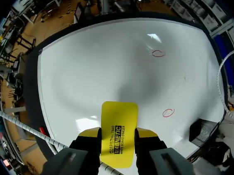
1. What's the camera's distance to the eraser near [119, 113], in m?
0.099 m
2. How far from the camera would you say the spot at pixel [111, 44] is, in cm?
21.3 cm
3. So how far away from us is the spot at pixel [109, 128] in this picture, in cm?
9.4 cm
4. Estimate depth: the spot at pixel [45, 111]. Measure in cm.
19.1 cm
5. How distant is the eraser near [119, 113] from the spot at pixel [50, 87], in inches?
8.6 in
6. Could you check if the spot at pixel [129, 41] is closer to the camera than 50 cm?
yep
